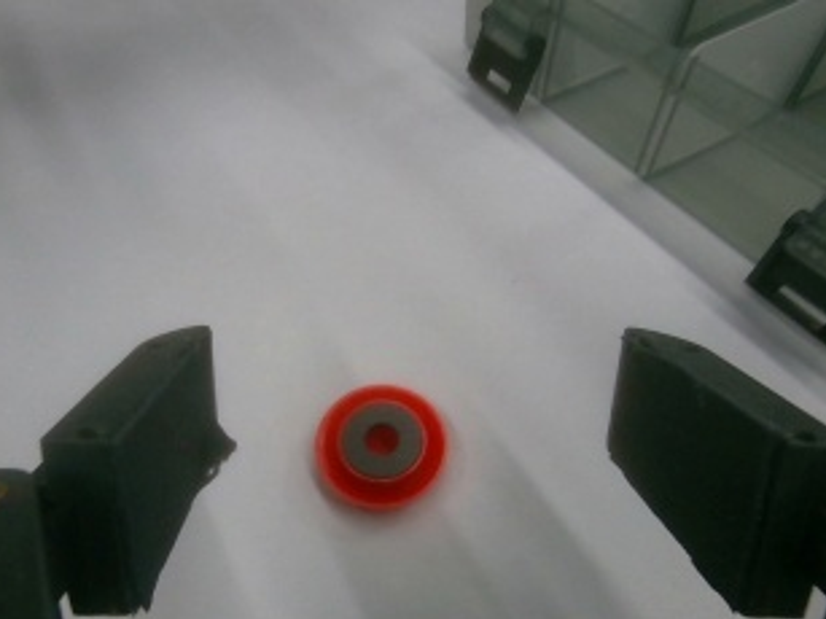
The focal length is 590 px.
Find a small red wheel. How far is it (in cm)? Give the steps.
Pixel: (380, 437)
Edges: (323, 419), (437, 475)
Size in the image = sqrt((437 - 323)^2 + (475 - 419)^2) = 127 px
Real size: about 2.8 cm
Distance from the camera = focal length * real size / size in the image = 590 * 2.8 / 127 = 13.0 cm
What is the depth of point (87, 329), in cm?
16.1
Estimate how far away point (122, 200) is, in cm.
19.1
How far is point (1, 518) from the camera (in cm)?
5.5
